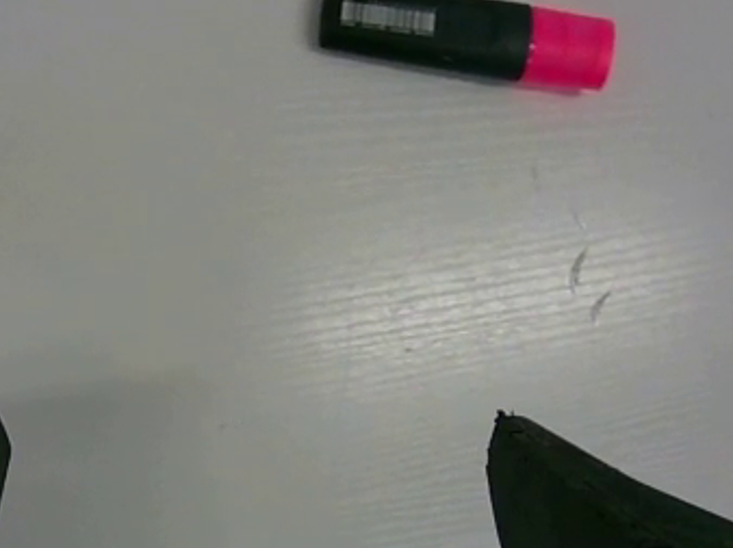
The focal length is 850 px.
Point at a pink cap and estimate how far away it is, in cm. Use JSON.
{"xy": [569, 46], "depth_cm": 29.6}
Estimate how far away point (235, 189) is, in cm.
29.4
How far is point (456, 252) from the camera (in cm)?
30.7
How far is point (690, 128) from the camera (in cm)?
32.2
